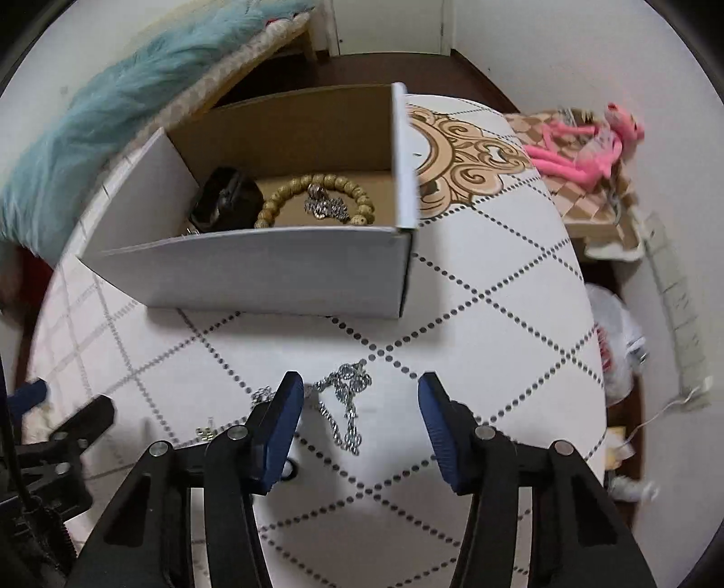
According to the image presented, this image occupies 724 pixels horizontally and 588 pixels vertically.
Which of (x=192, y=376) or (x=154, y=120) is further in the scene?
(x=154, y=120)

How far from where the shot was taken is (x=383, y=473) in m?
0.111

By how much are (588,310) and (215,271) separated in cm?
20.5

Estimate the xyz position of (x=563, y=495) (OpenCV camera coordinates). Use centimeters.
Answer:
(4.9, 4.5, 4.2)

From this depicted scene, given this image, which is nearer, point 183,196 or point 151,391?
point 151,391

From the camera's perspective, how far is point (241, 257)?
0.094 m

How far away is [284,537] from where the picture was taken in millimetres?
99

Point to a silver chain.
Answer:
[344,407]

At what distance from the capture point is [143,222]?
14.4cm

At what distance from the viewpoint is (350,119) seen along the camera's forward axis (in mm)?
148

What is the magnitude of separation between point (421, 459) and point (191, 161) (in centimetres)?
25.7

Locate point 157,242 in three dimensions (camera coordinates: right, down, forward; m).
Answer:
(-0.078, -0.025, 0.086)

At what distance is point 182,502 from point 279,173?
0.686 ft

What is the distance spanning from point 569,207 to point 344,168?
53.9 centimetres

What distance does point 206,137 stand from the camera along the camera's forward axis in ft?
0.508

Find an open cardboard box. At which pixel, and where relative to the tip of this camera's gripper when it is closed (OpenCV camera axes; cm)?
[272, 272], offset (-3.5, -5.0, -2.5)

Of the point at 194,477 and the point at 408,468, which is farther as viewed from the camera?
the point at 408,468

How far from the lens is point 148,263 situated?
9.9 cm

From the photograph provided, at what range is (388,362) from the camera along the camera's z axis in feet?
0.434
